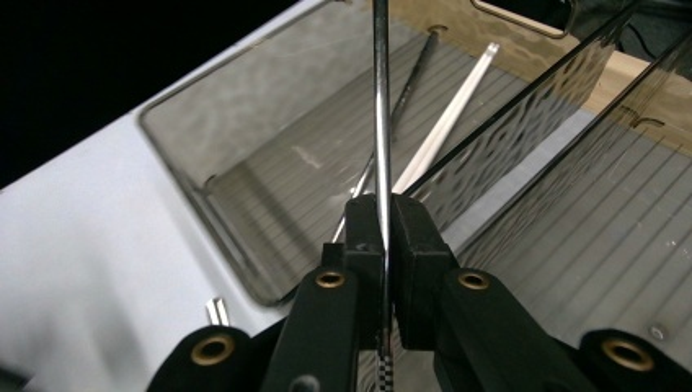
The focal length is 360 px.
Is the white stick at 444,123 less than 14 inches away from where the picture was taken? Return a boolean.
=> true
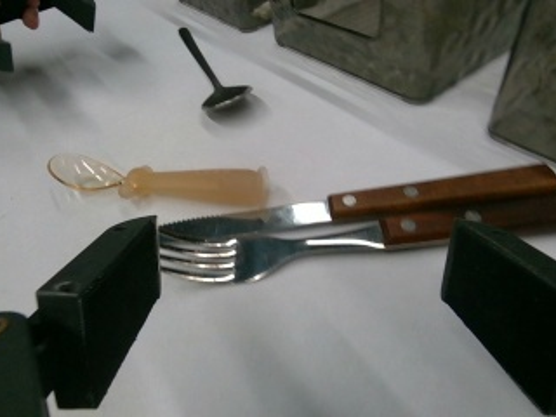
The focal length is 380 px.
Is the wood-handled knife at 417,195 less than 3 inches away from where the picture was taken? Return a boolean.
=> false
